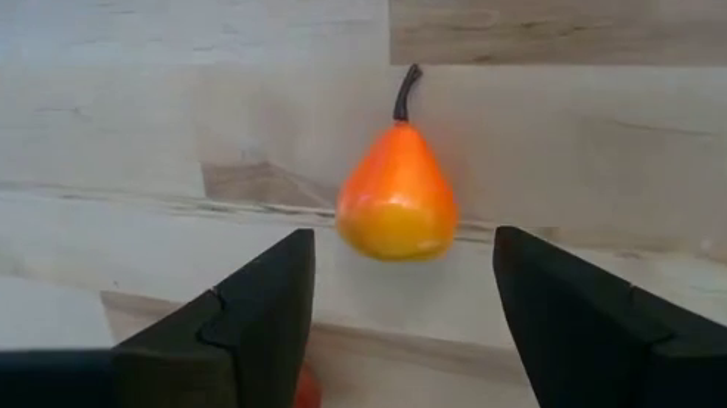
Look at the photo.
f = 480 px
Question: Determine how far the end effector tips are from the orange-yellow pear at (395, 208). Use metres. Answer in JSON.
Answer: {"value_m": 0.009}

